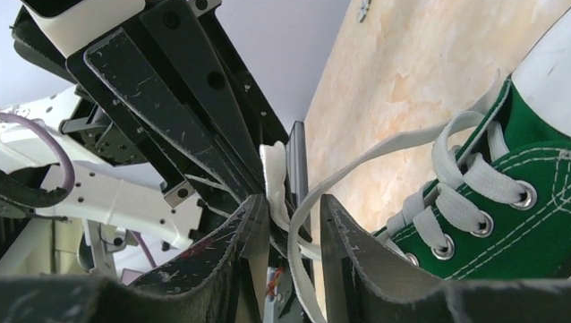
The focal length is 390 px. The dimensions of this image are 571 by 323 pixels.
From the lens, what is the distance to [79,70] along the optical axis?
17.8 centimetres

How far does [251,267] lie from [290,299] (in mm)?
439

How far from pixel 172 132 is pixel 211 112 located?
0.02 metres

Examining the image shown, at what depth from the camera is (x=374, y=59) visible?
44.0cm

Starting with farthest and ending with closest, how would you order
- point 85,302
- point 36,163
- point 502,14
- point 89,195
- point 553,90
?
point 89,195 → point 36,163 → point 502,14 → point 553,90 → point 85,302

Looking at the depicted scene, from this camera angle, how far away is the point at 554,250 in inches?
4.73

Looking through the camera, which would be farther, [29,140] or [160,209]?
[160,209]

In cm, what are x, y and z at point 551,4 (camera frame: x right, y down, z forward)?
(13.8, -8.2, 19.0)

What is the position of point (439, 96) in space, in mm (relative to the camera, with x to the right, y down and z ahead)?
(114, -48, 279)

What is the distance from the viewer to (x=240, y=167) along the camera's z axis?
0.552 feet

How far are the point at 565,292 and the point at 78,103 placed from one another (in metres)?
0.36

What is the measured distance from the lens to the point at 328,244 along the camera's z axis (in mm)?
115

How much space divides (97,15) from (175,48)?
0.130ft

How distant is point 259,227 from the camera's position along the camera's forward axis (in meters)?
0.12

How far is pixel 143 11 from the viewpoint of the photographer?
0.577 feet

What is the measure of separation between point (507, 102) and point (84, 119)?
0.30 metres

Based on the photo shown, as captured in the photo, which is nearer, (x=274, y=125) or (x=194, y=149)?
(x=194, y=149)

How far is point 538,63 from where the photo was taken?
13.6 centimetres

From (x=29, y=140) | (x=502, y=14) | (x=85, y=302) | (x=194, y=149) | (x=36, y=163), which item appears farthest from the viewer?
(x=36, y=163)

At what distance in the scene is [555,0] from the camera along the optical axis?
18.8 centimetres

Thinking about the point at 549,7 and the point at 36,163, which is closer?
the point at 549,7

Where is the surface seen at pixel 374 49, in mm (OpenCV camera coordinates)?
(105, -132, 448)

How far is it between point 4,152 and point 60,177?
0.09m
